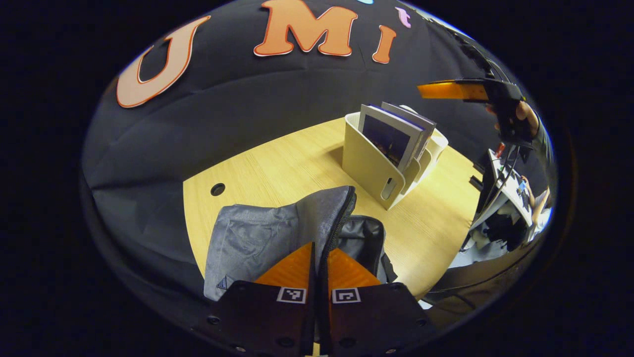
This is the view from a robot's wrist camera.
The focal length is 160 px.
what is distance between the surface at (415, 124) and the surface at (377, 113)
Measure in centimetres.
=> Roughly 9.2 centimeters
Need depth of the surface at (415, 124) from the camera. Measure in centimetres.
=> Roughly 26.4 centimeters
Estimate the distance that separates the surface at (224, 201) and the surface at (262, 116). Measure in centimetres.
=> Roughly 35.7 centimeters
The surface at (262, 116) is how far from the camera, in centimetres?
=> Roughly 50.9 centimeters
How far is the surface at (433, 255) from me, looking through this camera, in centimetres?
=> Roughly 28.4 centimeters
Please verify whether the lens is less than 100 centimeters from the surface at (302, 99). Answer yes or no.
=> Yes
